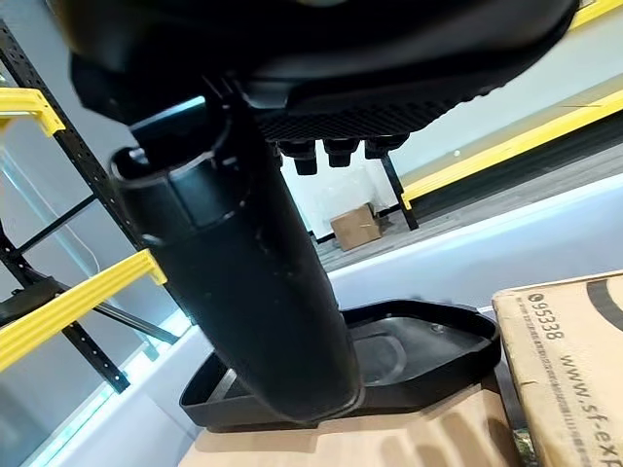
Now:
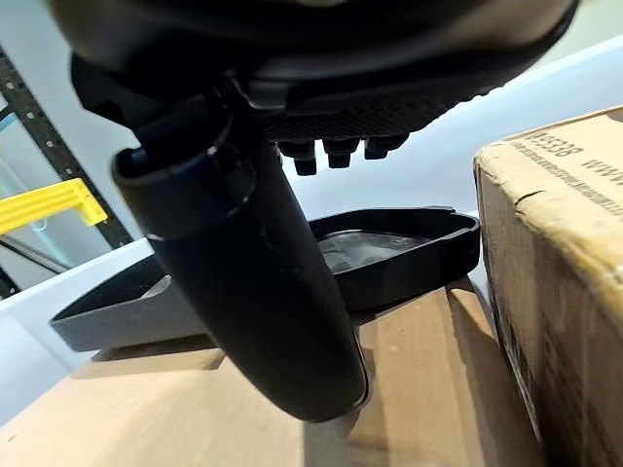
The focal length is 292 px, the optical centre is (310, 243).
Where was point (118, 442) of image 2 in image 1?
out of view
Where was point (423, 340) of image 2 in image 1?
[438, 421]
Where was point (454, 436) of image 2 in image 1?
out of view
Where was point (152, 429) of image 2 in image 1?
out of view
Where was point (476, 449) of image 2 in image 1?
out of view
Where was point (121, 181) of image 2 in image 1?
on the gripper
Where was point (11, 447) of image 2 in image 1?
out of view
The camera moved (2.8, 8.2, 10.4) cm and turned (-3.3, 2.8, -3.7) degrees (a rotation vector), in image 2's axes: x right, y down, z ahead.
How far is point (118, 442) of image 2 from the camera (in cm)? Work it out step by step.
In image 1: out of view, so can't triangulate
Estimated depth ≈ 12.8 cm
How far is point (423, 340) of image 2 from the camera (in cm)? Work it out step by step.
In image 1: (438, 421)
Lens distortion: small
With the camera's turn undone = (438, 421) rotated by (3.3, -2.8, 3.7) degrees = (407, 403)
Parallax in y = 403 - 340 = 63 px
Pixels from centre = 403 - 243 = 160 px
Depth = (focal length · move down - pixels from centre · move ahead) / parallax = (292 · 8.2 - 160 · 10.4) / 63 = (2394.4 - 1664) / 63 = 730.4 / 63 = 11.6 cm
